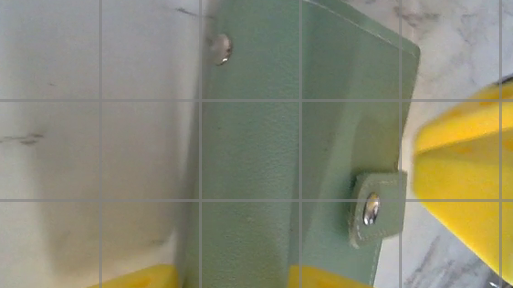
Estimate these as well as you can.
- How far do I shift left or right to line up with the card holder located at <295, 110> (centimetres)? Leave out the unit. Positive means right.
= 1.4
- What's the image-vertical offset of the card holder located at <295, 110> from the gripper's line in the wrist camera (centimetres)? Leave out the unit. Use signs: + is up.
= 4.5
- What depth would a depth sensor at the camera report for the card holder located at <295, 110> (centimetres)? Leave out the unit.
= 8.2
